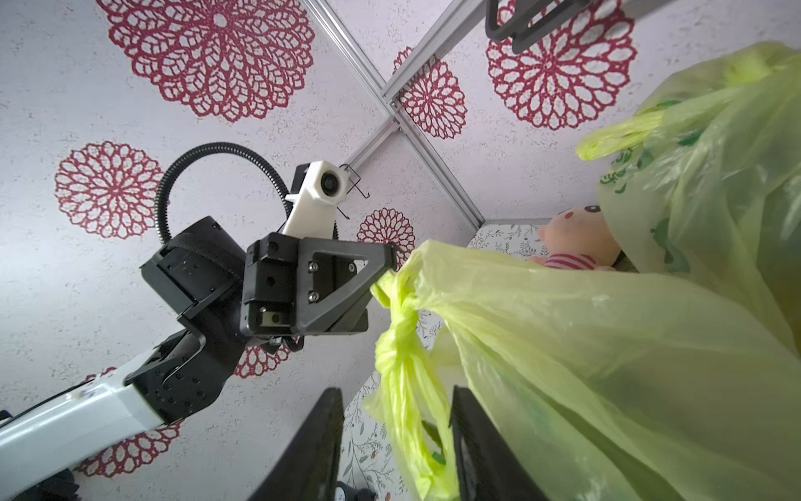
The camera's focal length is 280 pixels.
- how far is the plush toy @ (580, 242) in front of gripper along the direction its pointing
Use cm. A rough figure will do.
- 31 cm or so.
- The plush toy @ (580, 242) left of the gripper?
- no
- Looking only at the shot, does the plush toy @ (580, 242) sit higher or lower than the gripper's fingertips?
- In the shot, the plush toy @ (580, 242) appears higher than the gripper's fingertips.
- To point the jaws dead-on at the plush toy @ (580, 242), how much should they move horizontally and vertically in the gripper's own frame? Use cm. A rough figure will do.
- Move 26 cm to the right and 9 cm down.
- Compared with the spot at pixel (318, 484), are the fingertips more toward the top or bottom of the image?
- The fingertips are nearer the top of the image than the spot at pixel (318, 484).
